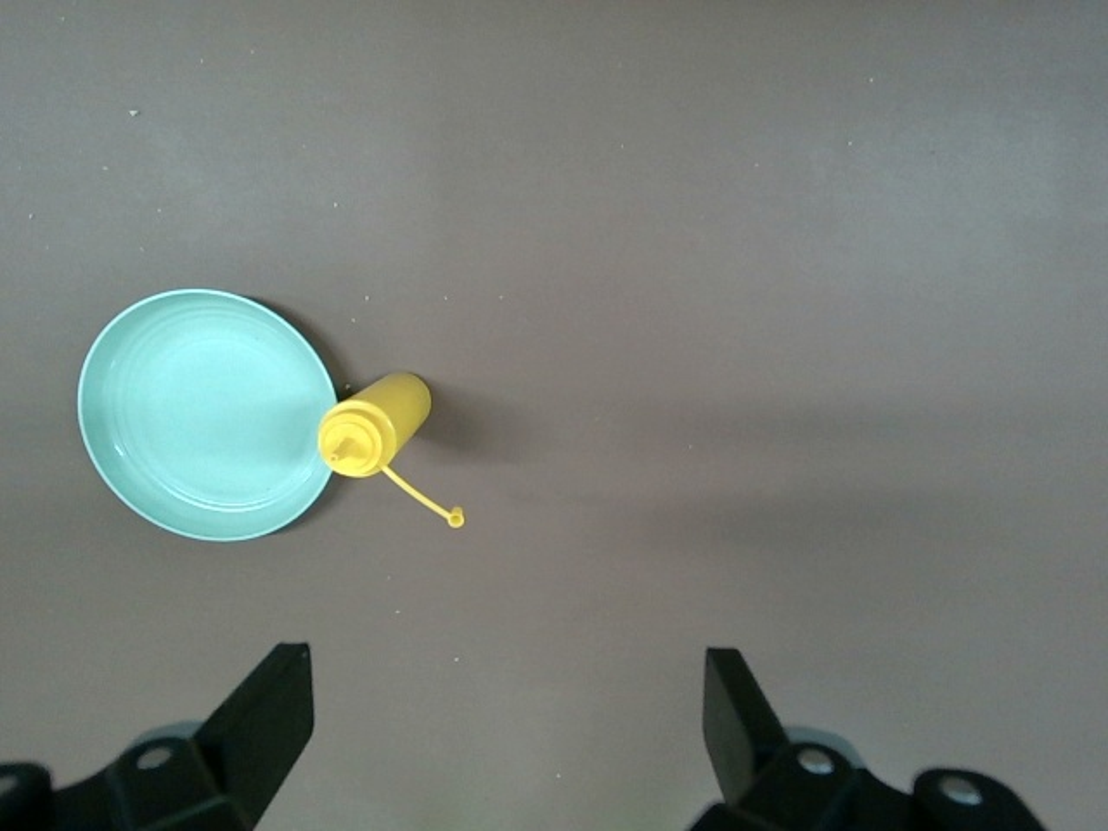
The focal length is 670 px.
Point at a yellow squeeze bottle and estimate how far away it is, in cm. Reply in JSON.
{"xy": [367, 428], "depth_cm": 38.6}
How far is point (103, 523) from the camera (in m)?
0.55
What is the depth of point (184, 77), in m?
0.48
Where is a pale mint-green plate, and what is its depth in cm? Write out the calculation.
Pixel: (205, 397)
Edge pixels: (196, 537), (214, 292)
Size in the image = √((214 - 196)² + (537 - 292)²) = 246 px
Physical size ≈ 19.6 cm
Depth = focal length · physical size / size in the image = 670 · 19.6 / 246 = 53.4 cm
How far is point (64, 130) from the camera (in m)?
0.49
